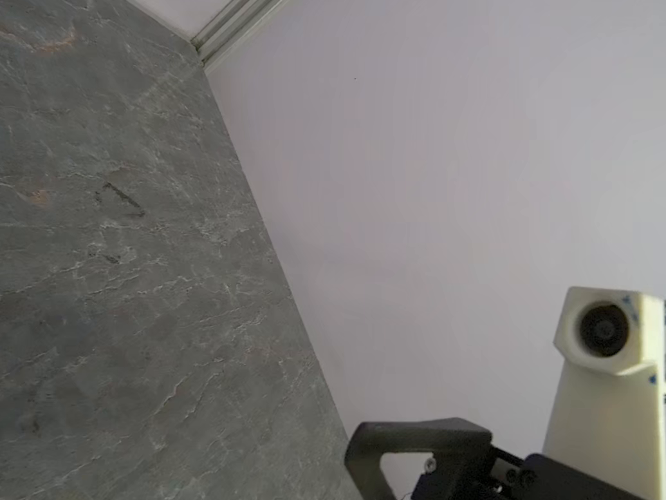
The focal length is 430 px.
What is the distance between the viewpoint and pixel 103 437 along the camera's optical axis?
0.29 meters

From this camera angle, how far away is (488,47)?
0.58m

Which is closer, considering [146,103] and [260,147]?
[146,103]

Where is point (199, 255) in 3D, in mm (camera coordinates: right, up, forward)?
(-142, -8, 473)

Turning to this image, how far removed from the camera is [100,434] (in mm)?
293

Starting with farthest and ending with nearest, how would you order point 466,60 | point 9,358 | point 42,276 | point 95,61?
point 466,60 > point 95,61 > point 42,276 > point 9,358

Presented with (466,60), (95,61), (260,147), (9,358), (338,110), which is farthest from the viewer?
(260,147)

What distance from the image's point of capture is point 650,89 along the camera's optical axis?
0.50 metres

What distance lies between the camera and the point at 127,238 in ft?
1.31

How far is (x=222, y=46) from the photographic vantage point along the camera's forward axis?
72.9cm

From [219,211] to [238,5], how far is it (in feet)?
1.12

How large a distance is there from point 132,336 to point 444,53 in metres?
0.50

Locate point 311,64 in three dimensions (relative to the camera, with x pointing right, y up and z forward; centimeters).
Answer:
(-3.0, 25.5, 67.7)

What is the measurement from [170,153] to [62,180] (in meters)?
0.16

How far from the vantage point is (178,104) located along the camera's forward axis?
57.9cm

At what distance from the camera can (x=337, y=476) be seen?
0.49m

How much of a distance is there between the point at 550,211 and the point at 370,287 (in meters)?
0.25

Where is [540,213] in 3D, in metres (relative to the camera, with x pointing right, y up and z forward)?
(0.261, 0.041, 0.539)

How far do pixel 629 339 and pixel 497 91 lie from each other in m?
0.48

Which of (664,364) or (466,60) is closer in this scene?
(664,364)

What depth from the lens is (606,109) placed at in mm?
518

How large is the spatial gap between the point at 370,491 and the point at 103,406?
0.24 metres

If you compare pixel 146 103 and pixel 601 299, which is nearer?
pixel 601 299
